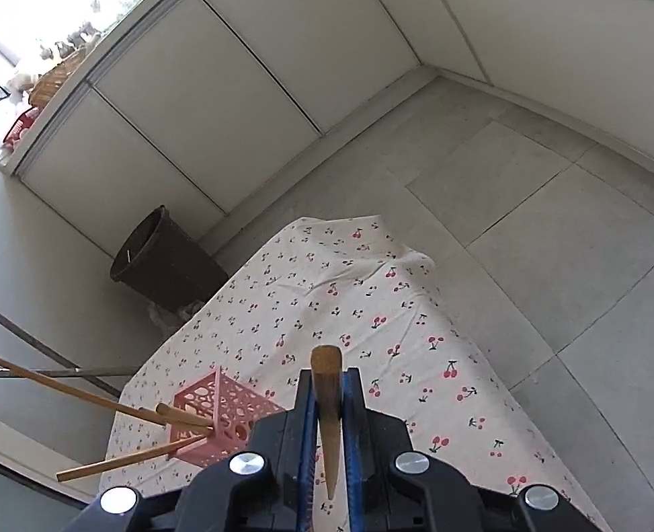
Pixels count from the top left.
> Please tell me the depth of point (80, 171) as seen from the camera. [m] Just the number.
1.113
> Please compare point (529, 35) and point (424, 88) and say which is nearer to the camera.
point (529, 35)
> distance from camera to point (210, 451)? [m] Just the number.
0.332
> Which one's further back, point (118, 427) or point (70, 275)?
point (70, 275)
